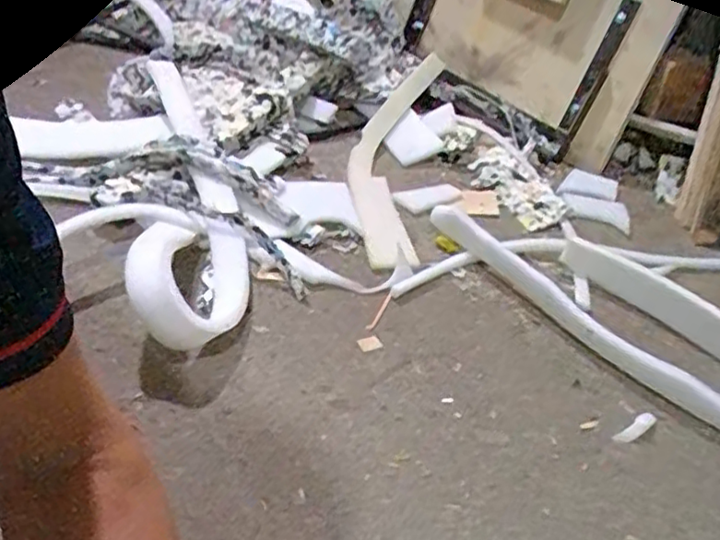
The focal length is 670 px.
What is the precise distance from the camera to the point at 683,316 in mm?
681

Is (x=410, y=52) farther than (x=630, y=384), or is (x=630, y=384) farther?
(x=410, y=52)

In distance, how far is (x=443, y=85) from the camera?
3.535 feet

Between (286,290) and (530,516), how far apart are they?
0.33 metres

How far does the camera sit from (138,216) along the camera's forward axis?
757 mm

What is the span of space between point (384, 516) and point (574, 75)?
724 millimetres

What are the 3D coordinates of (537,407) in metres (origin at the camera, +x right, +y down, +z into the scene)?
(0.159, 0.124, 0.598)

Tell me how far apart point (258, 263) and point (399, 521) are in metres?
0.33

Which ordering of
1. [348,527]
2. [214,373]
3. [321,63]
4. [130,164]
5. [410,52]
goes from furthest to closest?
[410,52]
[321,63]
[130,164]
[214,373]
[348,527]

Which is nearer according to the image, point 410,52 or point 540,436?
point 540,436

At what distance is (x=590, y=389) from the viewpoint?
63.2cm

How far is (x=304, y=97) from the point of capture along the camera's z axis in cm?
104.2

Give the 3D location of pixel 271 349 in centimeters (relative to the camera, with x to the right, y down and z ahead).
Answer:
(-8.5, 7.6, 63.8)

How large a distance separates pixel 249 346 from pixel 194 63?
0.61 meters

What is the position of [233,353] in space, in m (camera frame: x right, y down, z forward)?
(-0.118, 0.078, 0.621)

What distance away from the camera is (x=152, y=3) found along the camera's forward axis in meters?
1.29

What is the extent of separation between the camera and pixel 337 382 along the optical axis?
0.60 metres

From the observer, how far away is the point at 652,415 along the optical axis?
60.4 cm

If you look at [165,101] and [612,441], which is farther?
[165,101]

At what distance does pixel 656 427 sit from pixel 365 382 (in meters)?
0.26

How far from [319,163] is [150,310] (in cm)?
45.9

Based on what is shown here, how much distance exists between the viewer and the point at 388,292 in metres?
0.71

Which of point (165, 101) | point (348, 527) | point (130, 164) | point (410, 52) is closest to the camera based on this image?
point (348, 527)
